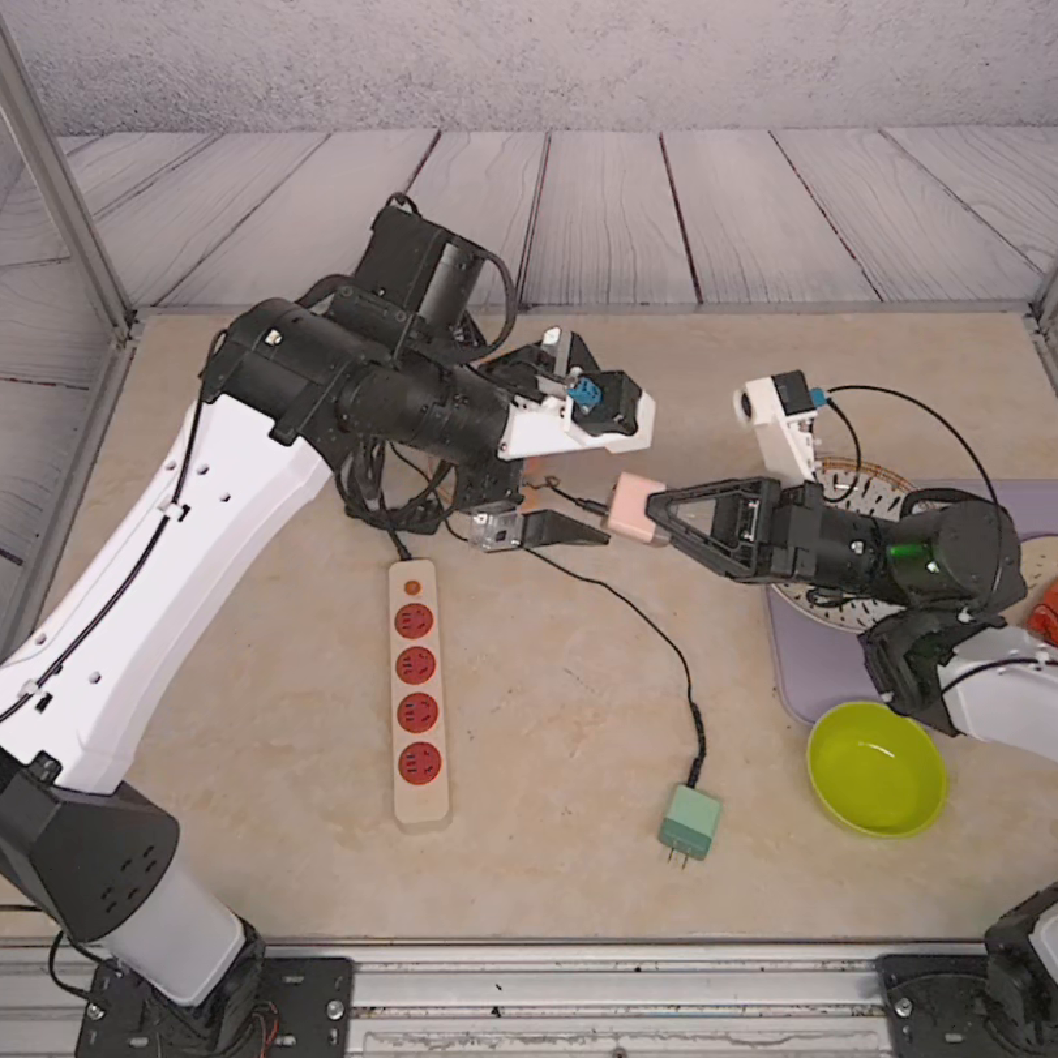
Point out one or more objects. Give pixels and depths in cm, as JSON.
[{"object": "lime green bowl", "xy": [879, 774], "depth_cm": 86.6}]
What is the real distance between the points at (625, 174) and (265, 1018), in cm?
86.4
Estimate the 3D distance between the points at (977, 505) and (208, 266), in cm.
94.7
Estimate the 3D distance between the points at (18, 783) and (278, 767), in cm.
50.6
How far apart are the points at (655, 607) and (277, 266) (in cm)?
62.3
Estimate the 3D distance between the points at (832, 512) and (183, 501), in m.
0.423
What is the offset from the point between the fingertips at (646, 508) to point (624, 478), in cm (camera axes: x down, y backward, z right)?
-2.0, -0.3, -1.4
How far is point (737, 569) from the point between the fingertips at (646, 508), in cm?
7.1
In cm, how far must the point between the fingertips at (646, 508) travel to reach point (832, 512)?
12.8
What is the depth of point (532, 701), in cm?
91.0
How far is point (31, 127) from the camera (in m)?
1.035
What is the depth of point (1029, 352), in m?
1.195
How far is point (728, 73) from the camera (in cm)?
102.5
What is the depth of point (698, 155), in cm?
110.2
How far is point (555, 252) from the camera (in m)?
1.208
